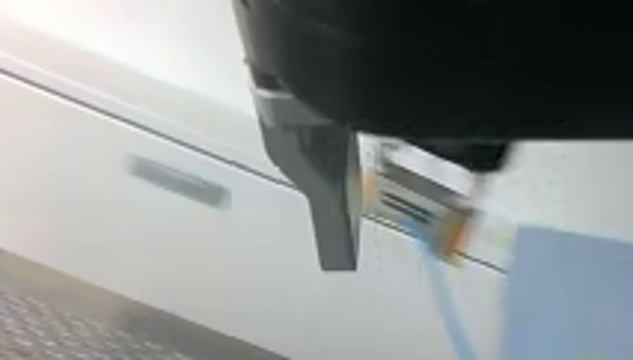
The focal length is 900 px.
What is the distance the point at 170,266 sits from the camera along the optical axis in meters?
1.119

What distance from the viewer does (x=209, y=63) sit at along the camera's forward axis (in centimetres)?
121.7

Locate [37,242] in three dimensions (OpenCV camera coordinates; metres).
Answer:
(-0.331, 0.076, 1.143)

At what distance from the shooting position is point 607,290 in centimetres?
102.6

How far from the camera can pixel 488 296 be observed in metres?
1.091

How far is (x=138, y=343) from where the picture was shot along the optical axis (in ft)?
2.004

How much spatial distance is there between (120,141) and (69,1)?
214 mm

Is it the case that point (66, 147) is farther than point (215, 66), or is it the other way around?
point (215, 66)

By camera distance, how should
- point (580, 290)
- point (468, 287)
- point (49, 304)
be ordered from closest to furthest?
point (49, 304), point (580, 290), point (468, 287)

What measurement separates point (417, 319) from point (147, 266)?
331 mm

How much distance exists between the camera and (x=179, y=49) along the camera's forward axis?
1.218m

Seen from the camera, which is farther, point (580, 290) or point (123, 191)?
point (123, 191)

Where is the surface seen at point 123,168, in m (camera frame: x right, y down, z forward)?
(-0.230, -0.013, 1.136)

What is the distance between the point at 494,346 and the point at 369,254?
7.45 inches

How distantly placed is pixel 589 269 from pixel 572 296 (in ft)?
0.191

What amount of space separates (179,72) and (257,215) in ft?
0.782

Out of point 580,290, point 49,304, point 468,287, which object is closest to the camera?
point 49,304

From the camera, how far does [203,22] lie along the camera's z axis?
1.205 m

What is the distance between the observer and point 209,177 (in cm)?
112.5

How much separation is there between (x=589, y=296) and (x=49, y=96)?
2.247ft

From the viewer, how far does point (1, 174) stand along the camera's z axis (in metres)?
1.148

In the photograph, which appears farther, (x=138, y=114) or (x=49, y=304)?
(x=138, y=114)

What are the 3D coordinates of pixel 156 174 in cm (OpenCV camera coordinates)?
(-19.1, -0.6, 113.2)
